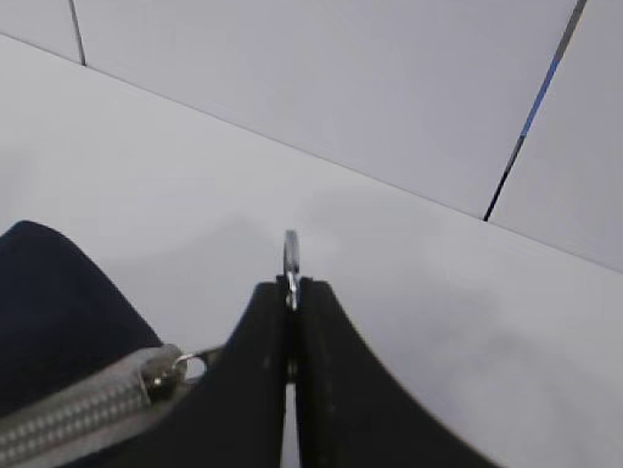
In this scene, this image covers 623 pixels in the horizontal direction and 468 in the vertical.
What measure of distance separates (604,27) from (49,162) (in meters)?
0.418

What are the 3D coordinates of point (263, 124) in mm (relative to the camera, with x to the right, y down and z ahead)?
(-42, -96, 519)

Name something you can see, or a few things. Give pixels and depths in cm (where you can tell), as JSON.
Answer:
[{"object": "white panelled wall", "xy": [391, 48], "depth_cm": 40.9}, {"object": "slider", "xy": [167, 375]}]

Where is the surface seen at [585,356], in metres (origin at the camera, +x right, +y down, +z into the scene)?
(0.179, 0.079, 0.405)

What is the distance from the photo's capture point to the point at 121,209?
0.463 m

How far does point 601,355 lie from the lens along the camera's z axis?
0.407 metres

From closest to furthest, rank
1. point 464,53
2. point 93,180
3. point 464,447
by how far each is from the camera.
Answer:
point 464,447 → point 464,53 → point 93,180

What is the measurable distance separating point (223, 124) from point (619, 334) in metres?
0.357

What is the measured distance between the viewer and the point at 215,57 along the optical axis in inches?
19.36

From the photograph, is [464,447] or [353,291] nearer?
[464,447]

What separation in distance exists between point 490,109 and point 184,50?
0.262m

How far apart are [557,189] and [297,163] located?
0.679 feet

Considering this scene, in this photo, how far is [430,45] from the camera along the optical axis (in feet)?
1.295

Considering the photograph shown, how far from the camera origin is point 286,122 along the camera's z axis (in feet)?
1.654

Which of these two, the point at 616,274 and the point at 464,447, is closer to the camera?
the point at 464,447

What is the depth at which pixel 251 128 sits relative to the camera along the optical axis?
0.530 meters

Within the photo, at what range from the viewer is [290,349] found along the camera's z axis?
0.104m

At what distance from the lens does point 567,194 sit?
16.77 inches
